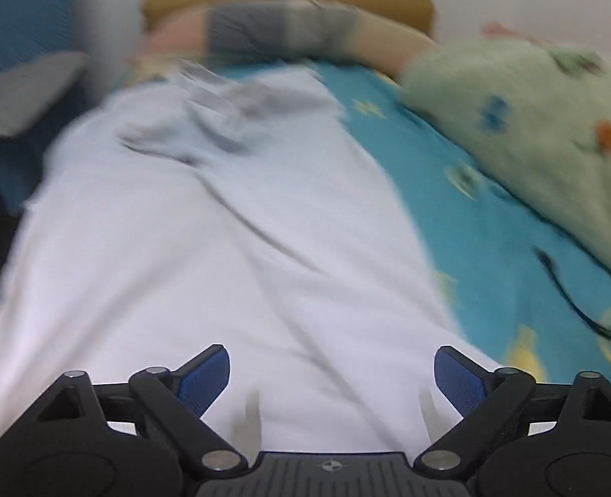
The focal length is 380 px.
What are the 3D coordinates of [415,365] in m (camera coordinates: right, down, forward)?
(0.067, 0.072, 0.219)

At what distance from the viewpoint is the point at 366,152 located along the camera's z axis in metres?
0.387

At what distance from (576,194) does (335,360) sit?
313 mm

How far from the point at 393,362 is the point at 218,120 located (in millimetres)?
316

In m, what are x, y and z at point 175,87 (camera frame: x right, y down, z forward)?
(-0.182, -0.220, 0.465)

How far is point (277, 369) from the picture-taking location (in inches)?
8.65

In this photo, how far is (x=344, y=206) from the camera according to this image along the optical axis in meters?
0.314

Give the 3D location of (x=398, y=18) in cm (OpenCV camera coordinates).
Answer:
(24.9, -64.2, 88.8)

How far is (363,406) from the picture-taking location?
0.205 m

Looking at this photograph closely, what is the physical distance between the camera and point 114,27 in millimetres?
925

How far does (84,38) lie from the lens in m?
0.929

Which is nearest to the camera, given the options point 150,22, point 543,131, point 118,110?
point 543,131

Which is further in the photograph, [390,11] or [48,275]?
[390,11]

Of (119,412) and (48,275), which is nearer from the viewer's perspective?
(119,412)

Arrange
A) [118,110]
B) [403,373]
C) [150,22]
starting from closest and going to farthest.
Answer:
1. [403,373]
2. [118,110]
3. [150,22]

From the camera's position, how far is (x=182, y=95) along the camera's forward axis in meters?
0.433

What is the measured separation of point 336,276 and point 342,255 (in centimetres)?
2.0

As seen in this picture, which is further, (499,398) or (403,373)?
(403,373)

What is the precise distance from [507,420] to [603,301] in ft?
1.095

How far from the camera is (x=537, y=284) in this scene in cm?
29.4

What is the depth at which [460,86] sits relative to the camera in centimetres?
42.2

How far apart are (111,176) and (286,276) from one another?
10.06 inches

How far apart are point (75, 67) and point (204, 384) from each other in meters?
0.984
